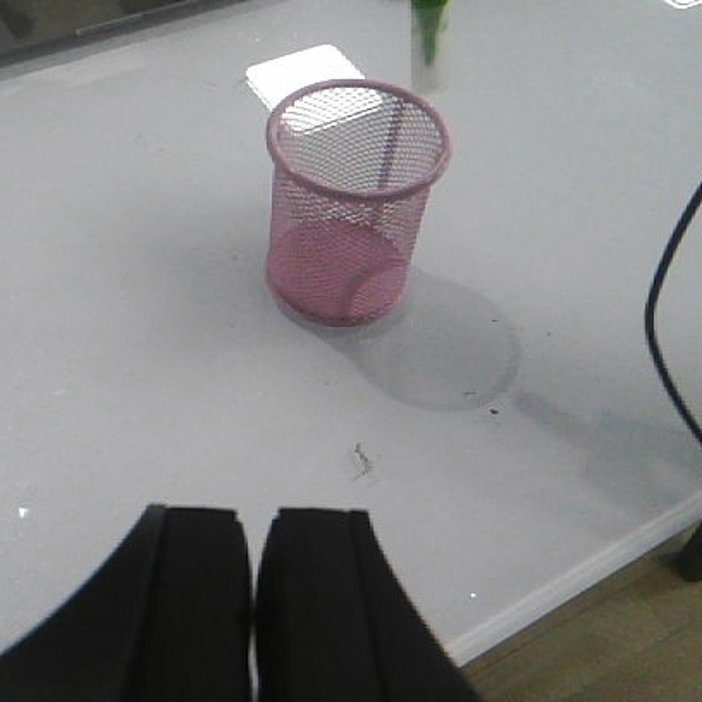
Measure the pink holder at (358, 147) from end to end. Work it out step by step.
Physical size ≈ 12.4 cm
Opposite edges: (358, 80), (358, 322)
Apparent size = 322 − 80 = 242 px
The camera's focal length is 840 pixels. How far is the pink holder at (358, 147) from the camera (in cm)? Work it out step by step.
Distance = focal length × physical size ÷ apparent size = 840 × 12.4 ÷ 242 = 43.0 cm
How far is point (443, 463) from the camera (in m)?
0.413
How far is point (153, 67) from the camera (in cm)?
59.7
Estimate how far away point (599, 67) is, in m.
0.610
